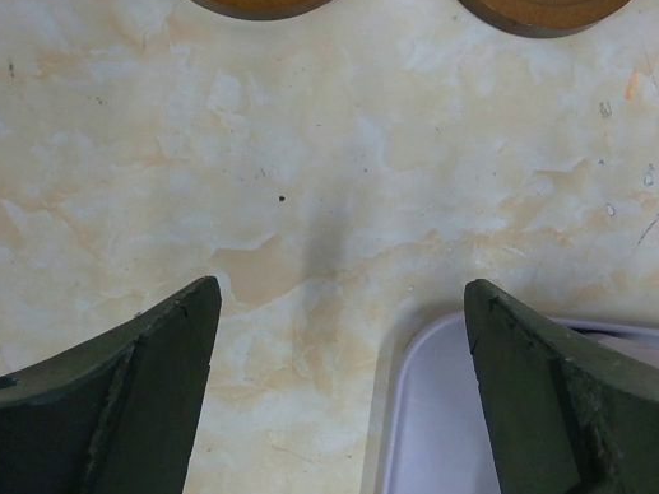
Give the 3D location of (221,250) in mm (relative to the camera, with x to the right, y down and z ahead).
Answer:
(-47, 1, 219)

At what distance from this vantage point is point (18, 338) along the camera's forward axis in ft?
0.71

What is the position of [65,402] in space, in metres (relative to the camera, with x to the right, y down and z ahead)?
(-0.037, 0.022, 0.071)

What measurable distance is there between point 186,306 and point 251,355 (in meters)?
0.11

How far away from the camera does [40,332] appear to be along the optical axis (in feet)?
0.71

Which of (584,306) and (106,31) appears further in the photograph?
(584,306)

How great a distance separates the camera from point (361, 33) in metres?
0.22

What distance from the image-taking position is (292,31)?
0.707ft

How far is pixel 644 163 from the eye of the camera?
9.05 inches

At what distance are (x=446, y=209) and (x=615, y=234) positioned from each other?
0.271 ft

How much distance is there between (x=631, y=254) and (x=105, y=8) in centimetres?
26.3

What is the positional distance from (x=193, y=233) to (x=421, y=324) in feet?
0.36

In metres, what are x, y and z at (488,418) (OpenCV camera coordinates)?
(0.040, 0.043, 0.126)

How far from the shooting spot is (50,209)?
21.3cm

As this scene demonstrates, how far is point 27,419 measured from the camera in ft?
0.20

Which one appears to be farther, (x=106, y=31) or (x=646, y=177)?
(x=646, y=177)

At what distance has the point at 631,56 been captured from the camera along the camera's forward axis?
226mm

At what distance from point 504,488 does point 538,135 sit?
16.4 centimetres

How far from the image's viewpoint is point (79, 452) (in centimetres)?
7.4

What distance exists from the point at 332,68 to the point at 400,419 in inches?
6.32
